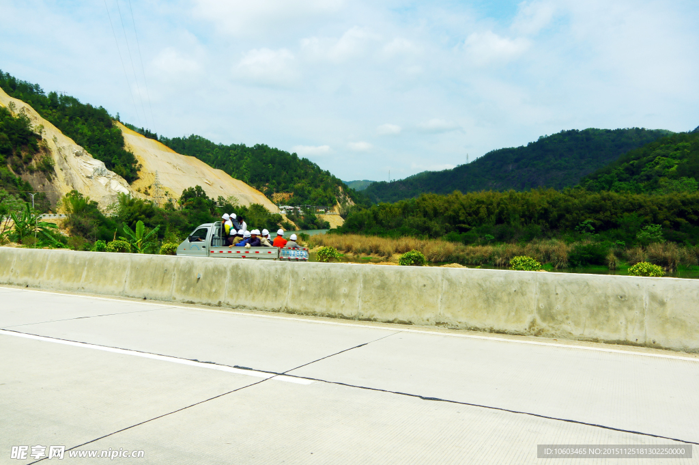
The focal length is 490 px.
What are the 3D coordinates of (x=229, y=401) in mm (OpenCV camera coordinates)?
(-1144, 1601, 4660)

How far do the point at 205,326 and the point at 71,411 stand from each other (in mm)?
4133

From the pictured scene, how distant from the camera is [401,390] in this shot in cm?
501

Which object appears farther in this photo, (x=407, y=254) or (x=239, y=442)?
(x=407, y=254)

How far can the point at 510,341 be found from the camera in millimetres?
7402

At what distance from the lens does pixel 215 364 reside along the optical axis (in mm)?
5941

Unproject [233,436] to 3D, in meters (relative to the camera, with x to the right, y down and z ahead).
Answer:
(-0.91, 1.60, 3.85)

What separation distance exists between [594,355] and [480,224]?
42670 mm

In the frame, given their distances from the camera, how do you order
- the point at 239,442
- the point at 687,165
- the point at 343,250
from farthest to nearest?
the point at 687,165 > the point at 343,250 > the point at 239,442

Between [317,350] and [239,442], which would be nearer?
[239,442]

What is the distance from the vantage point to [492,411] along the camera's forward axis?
4.40 metres

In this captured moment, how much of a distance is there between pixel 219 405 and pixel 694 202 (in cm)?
4866

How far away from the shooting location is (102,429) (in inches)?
156

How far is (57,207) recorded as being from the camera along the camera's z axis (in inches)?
2527

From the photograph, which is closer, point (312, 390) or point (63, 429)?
point (63, 429)

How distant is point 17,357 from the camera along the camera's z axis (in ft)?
20.3

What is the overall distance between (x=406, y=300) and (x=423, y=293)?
0.35 m

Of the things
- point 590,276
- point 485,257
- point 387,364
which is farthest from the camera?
point 485,257

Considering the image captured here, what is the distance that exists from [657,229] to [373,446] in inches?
1742

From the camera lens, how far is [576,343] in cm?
724

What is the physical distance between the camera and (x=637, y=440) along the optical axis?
3820 millimetres

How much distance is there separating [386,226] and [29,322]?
1883 inches

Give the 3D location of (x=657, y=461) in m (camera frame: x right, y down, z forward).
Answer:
(2.17, 1.62, 3.47)
